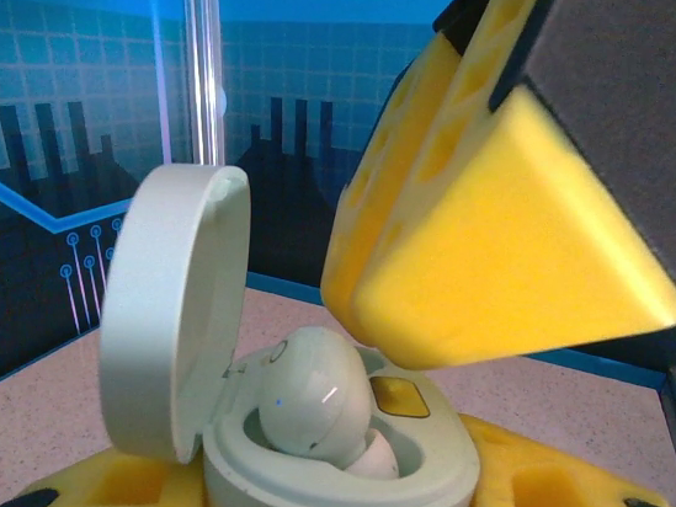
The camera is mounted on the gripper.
distance from camera to pixel (542, 187) - 2.1 inches
distance from camera to pixel (661, 433) - 20.0 inches
distance from camera to pixel (288, 393) - 2.4 inches
